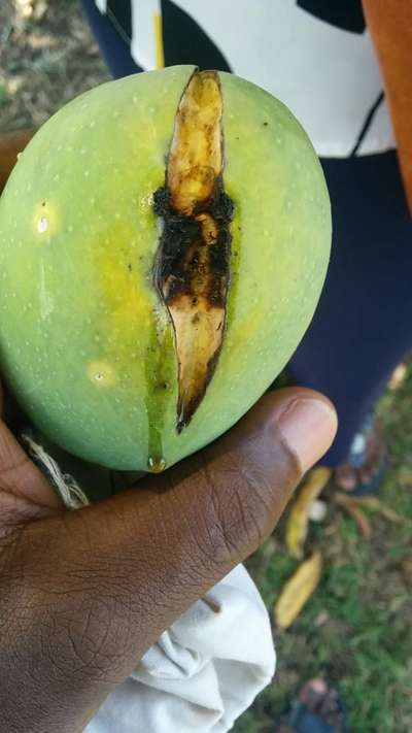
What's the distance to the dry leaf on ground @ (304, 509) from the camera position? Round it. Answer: 1.04 m
